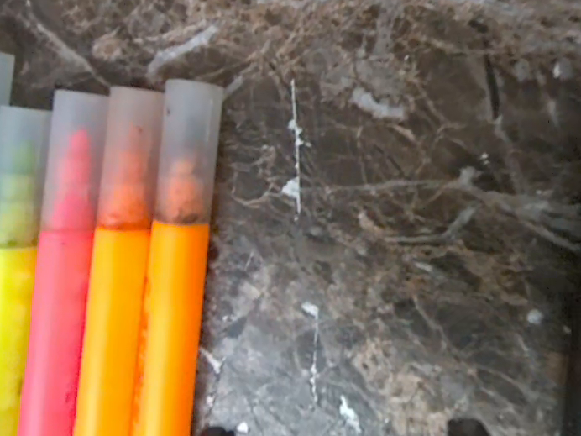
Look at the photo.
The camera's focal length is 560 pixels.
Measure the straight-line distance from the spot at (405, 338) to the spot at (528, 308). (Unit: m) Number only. 0.03
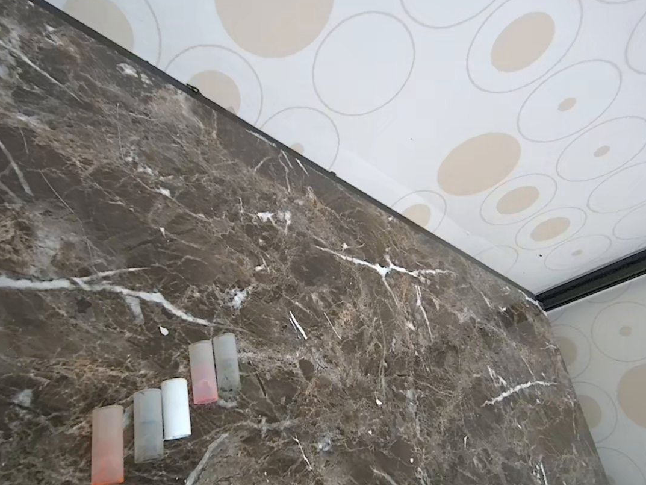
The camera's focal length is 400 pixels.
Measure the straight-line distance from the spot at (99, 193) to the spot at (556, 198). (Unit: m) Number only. 0.62
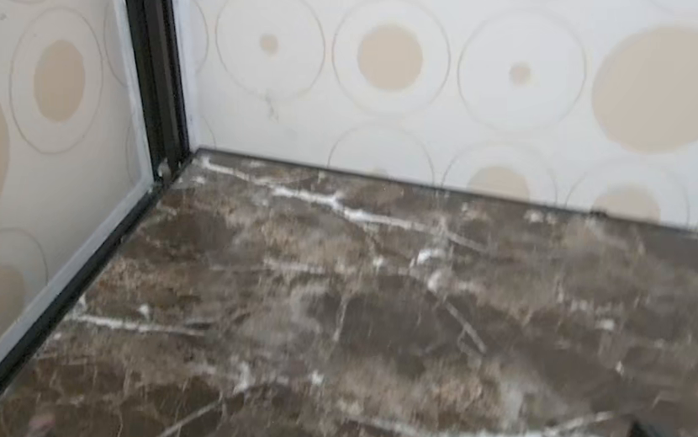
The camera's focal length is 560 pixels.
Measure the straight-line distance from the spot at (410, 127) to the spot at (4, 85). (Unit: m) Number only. 0.32
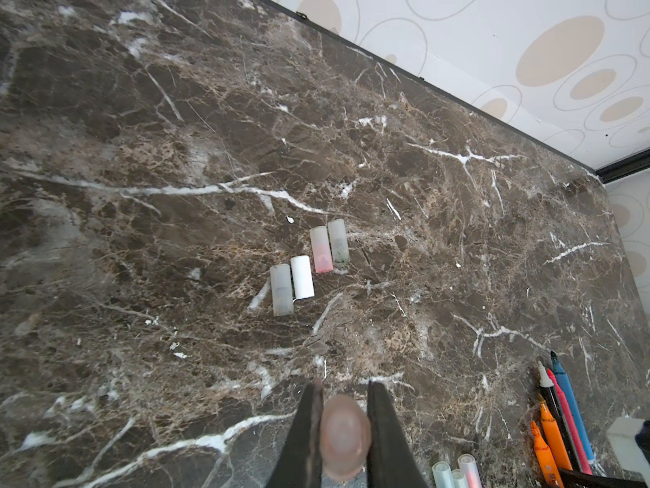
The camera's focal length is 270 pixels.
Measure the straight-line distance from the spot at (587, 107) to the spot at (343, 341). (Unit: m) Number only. 0.61
